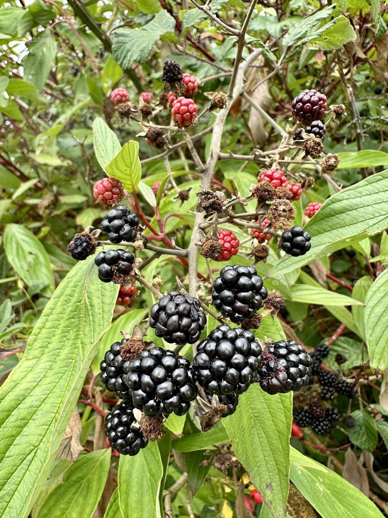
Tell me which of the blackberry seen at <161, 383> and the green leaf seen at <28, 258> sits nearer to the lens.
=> the blackberry
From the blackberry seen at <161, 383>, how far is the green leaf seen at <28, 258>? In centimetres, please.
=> approx. 16.4 centimeters
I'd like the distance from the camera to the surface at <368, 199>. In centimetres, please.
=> approx. 16.3 centimeters
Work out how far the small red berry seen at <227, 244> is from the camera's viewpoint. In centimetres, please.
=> approx. 17.2 centimeters
